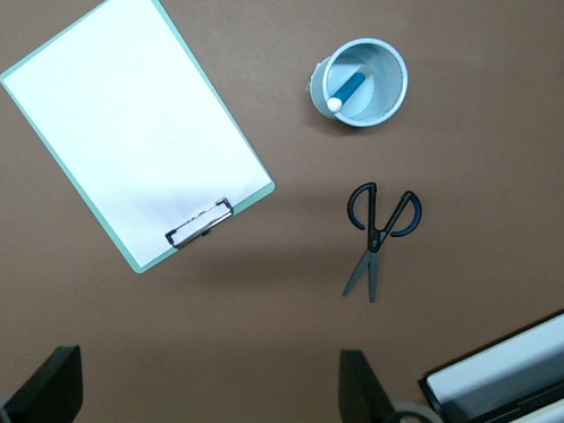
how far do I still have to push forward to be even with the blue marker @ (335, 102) 29.5 centimeters.
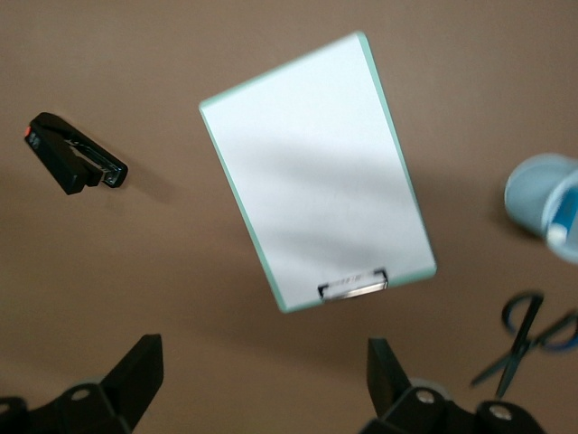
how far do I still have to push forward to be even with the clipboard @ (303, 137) 29.1 centimeters.
